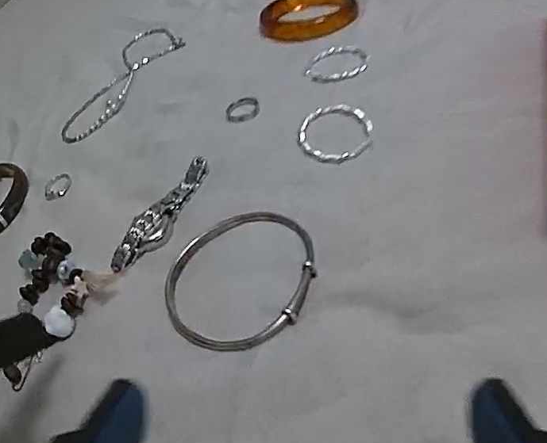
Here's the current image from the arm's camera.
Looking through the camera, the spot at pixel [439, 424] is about 5.8 inches away.
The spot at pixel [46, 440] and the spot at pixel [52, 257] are 3.9 inches apart.
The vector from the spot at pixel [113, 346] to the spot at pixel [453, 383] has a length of 5.6 inches.
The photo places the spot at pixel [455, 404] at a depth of 5.9 inches.
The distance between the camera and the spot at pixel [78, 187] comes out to 11.3 inches.
